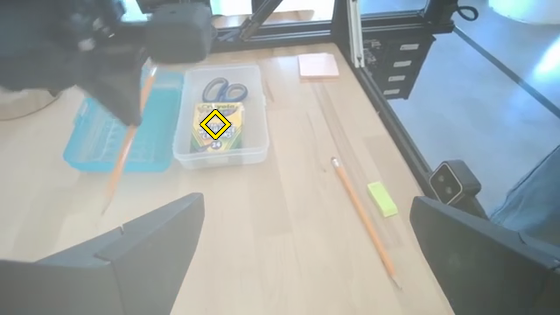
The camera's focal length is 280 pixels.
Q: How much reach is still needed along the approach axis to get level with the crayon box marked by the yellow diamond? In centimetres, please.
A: 30.8 centimeters
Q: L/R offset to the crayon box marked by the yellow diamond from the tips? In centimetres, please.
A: 10.8 centimeters to the left
